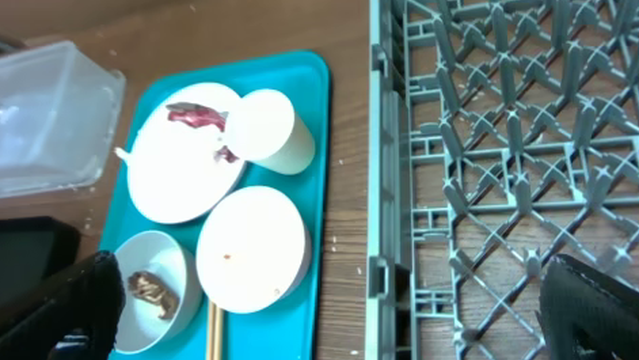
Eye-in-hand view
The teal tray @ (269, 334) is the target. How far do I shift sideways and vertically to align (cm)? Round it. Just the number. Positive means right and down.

[-6, 30]

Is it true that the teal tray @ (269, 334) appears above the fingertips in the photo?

no

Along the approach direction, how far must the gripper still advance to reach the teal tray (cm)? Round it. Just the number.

23

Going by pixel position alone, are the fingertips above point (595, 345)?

yes

